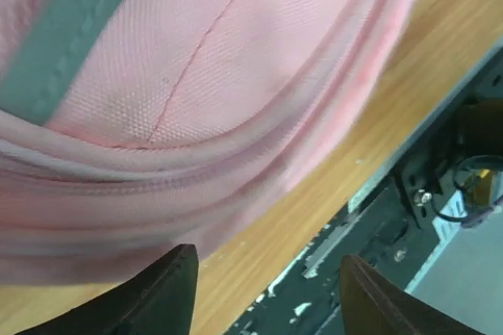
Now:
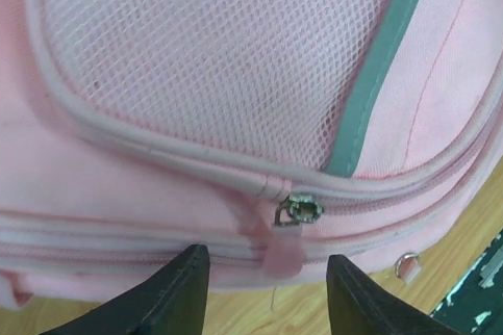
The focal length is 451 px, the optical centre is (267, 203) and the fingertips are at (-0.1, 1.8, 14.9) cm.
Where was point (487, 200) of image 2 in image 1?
[322, 187]
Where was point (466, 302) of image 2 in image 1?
[287, 293]
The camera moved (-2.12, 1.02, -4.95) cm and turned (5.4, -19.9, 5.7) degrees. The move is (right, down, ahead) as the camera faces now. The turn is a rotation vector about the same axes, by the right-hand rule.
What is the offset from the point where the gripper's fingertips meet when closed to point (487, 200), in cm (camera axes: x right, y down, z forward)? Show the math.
Same point in image 1: (322, 187)
Lens distortion: small
Corrected for the turn = (322, 187) rotated by (-5.4, 19.9, -5.7) degrees = (495, 216)
Shift in y = 216 - 200 = 16 px
Pixels from centre = 216 - 203 = 13 px
Depth = (focal length · move down - pixels from centre · move ahead) / shift = (451 · 1.02 - 13 · (-4.95)) / 16 = (460.02 - (-64.35)) / 16 = 524.37 / 16 = 32.8 cm
Right of the camera ≈ 16.2 cm
Down from the camera ≈ -0.2 cm
From the fingertips = (right, down, depth) - fingertips = (16.2, -0.2, 32.8) - (-0.1, 1.8, 14.9) = (16.3, -2.0, 17.9) cm
Is that point where the fingertips would close? no
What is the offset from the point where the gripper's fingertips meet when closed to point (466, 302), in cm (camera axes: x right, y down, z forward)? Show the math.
Same point in image 1: (287, 293)
Lens distortion: small
Corrected for the turn = (287, 293) rotated by (-5.4, 19.9, -5.7) degrees = (468, 337)
Shift in y = 337 - 302 = 35 px
Pixels from centre = 337 - 203 = 134 px
Depth = (focal length · move down - pixels from centre · move ahead) / shift = (451 · 1.02 - 134 · (-4.95)) / 35 = (460.02 - (-663.3)) / 35 = 1123.32 / 35 = 32.1 cm
Right of the camera = (x - centre x) · depth / focal length = (466 - 267) · 32.1 / 451 = 14.2 cm
Down from the camera = (y - centre y) · depth / focal length = (302 - 203) · 32.1 / 451 = 7.0 cm
From the fingertips = (right, down, depth) - fingertips = (14.2, 7.0, 32.1) - (-0.1, 1.8, 14.9) = (14.3, 5.2, 17.2) cm
Is that point where the fingertips would close? no
